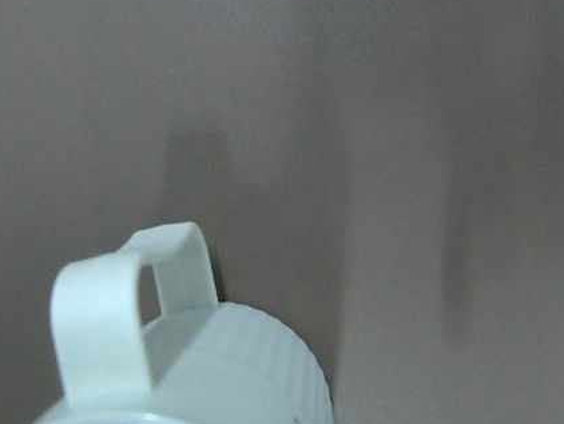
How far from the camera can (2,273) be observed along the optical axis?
0.718 ft

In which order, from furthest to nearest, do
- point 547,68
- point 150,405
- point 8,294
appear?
point 8,294 > point 547,68 > point 150,405

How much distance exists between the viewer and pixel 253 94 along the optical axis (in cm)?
20.6

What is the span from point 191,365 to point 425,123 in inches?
4.33

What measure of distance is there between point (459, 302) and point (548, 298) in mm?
30

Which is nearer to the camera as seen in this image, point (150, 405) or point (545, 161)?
point (150, 405)

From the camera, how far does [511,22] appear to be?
19.8 cm

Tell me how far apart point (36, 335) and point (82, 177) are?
0.058 m

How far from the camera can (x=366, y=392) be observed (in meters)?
0.215

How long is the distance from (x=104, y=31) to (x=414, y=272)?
0.434 feet

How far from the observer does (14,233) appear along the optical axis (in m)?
0.217

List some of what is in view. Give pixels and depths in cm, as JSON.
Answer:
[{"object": "cup", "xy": [197, 409], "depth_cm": 12.7}]

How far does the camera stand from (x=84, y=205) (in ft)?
0.702

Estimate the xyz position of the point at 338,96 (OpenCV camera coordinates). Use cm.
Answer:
(1.9, -3.8, 20.4)

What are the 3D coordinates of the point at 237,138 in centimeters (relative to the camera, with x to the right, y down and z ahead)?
(-1.5, -2.5, 20.8)

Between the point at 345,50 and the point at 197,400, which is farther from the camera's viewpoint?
the point at 345,50

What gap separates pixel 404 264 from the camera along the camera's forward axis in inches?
8.22

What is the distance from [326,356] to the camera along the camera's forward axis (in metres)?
0.215
